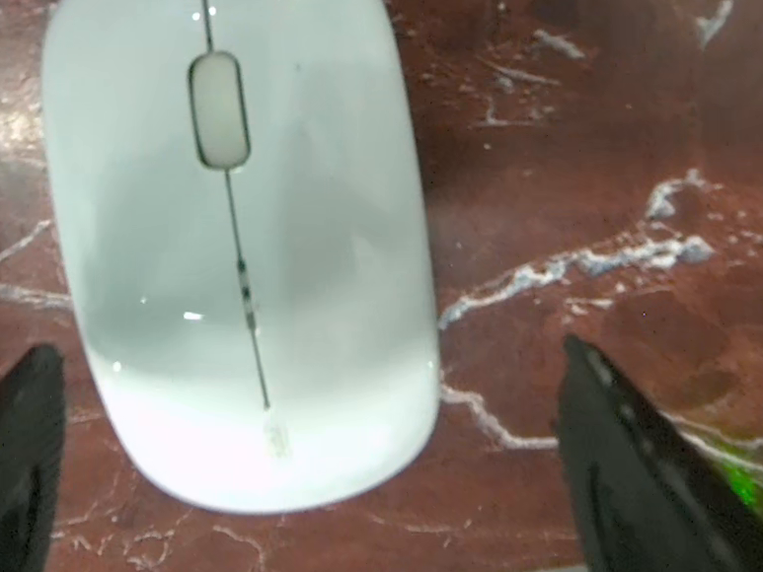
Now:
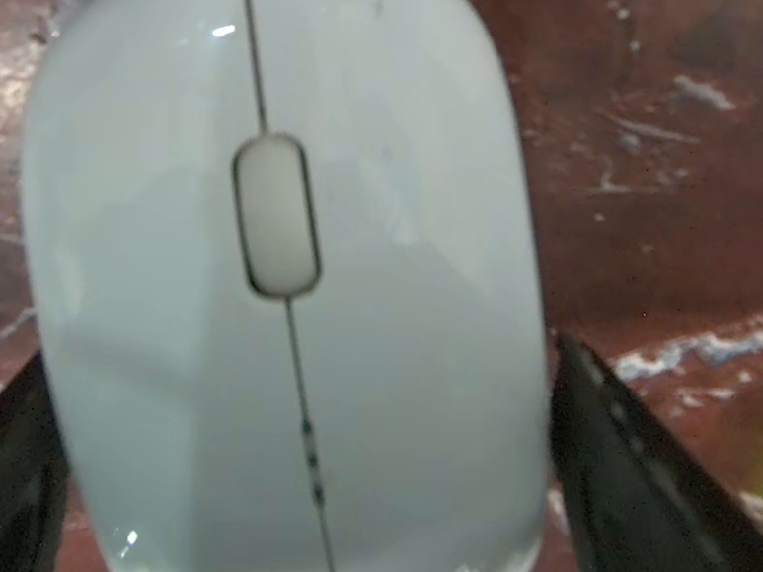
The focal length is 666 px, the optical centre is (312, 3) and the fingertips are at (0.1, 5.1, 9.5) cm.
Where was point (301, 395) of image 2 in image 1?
[237, 241]
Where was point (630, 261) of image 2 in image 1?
[515, 185]
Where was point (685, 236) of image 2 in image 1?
[557, 163]
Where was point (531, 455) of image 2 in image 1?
[414, 305]
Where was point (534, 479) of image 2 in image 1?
[417, 325]
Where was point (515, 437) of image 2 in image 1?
[402, 292]
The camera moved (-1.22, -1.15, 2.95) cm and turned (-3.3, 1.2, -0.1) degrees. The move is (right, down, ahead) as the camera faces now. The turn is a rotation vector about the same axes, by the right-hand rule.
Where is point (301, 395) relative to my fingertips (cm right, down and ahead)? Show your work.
Match in image 1: (237, 241)
Lens distortion: small
With the camera's turn undone = (237, 241) rotated by (3.3, -1.2, 0.1) degrees = (224, 199)
Disparity in y = 199 - 395 = -196 px
Pixels from centre = 199 - 3 = 196 px
Depth = (focal length * move down - pixels from centre * move ahead) / disparity = (666 * (-1.15) - 196 * 2.95) / (-196) = (-765.9 - 578.2) / (-196) = -1344.1 / (-196) = 6.9 cm
Right of the camera: about -0.1 cm
Down from the camera: about 3.8 cm
Offset = (right, down, depth) - fingertips = (-0.1, 3.8, 6.9) - (0.1, 5.1, 9.5) = (-0.2, -1.3, -2.6) cm
Would the fingertips close on that exact spot? no
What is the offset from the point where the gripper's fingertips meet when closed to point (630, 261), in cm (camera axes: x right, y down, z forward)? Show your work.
Match in image 1: (515, 185)
Lens distortion: small
With the camera's turn undone = (515, 185) rotated by (3.3, -1.2, 0.1) degrees = (497, 144)
Disparity in x = 497 - 630 = -133 px
Pixels from centre = 497 - 312 = 185 px
Depth = (focal length * move right - pixels from centre * move ahead) / disparity = (666 * (-1.22) - 185 * 2.95) / (-133) = (-812.52 - 545.75) / (-133) = -1358.27 / (-133) = 10.2 cm
Right of the camera: about 4.9 cm
Down from the camera: about 3.7 cm
Offset = (right, down, depth) - fingertips = (4.9, 3.7, 10.2) - (0.1, 5.1, 9.5) = (4.8, -1.4, 0.7) cm
Would the fingertips close on that exact spot? maybe
